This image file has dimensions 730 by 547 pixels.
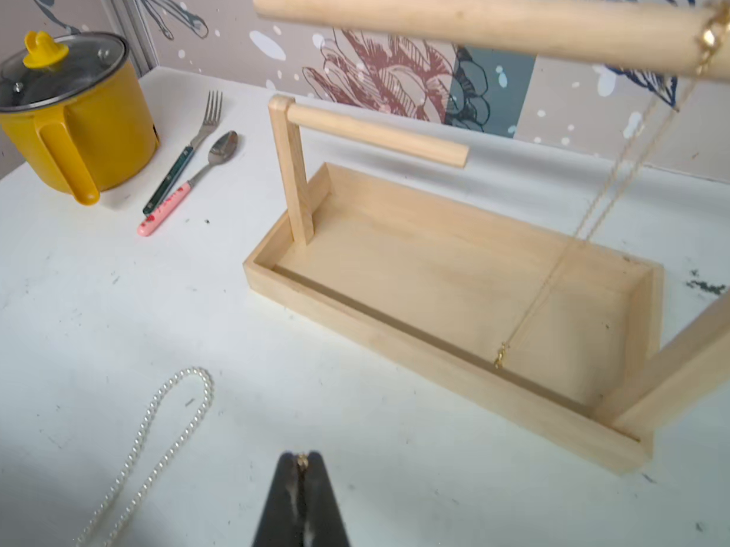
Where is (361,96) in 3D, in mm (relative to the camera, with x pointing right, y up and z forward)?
(-9, 243, 575)

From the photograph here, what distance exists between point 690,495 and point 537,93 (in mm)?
383

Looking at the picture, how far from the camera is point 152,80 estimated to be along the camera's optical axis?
609 millimetres

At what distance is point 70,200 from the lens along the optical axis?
436 millimetres

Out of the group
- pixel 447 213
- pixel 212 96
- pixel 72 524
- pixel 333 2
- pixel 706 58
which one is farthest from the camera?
pixel 212 96

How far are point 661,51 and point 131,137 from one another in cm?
48.9

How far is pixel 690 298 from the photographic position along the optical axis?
0.379m

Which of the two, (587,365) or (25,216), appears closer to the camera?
(587,365)

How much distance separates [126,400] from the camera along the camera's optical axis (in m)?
0.303

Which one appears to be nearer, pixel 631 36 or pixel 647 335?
pixel 631 36

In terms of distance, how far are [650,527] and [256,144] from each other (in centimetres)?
48.9

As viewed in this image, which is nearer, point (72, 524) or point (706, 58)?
point (706, 58)

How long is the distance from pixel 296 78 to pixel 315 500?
617 millimetres

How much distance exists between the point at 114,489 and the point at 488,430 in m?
0.269

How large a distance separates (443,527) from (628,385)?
0.137 metres

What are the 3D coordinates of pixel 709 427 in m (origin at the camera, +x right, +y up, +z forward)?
(0.226, -0.095, 0.317)

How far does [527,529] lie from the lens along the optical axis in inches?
10.80

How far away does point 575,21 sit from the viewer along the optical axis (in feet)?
0.450

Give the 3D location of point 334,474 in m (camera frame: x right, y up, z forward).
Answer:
(-0.024, -0.130, 0.284)

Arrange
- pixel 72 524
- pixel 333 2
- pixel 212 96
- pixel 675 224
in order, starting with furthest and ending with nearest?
1. pixel 212 96
2. pixel 675 224
3. pixel 72 524
4. pixel 333 2

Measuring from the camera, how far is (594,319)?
0.362 m

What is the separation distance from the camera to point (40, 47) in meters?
0.363

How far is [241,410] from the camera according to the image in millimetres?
304
